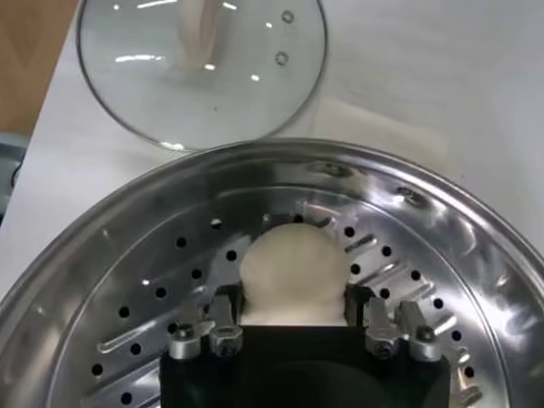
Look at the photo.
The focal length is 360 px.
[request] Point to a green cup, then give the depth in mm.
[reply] Not found.
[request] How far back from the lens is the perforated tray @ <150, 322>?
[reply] Approx. 231 mm.
